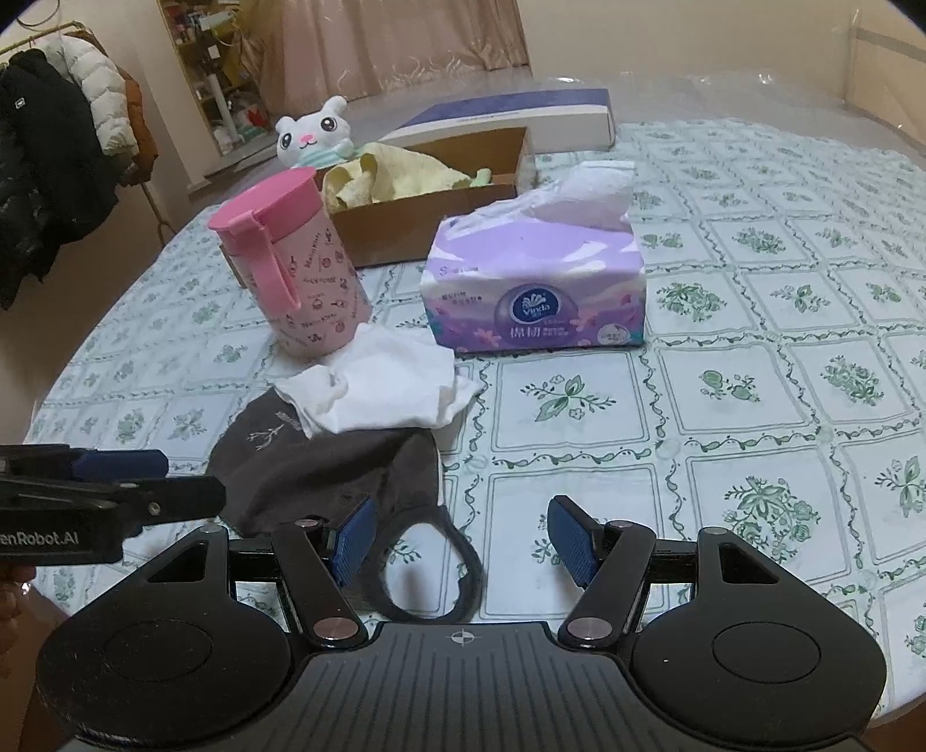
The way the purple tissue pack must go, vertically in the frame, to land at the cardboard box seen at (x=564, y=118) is up.
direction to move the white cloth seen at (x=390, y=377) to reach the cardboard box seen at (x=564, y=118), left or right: right
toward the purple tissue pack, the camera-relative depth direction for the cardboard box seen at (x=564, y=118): closer
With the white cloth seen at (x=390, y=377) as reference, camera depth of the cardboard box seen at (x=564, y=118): farther.
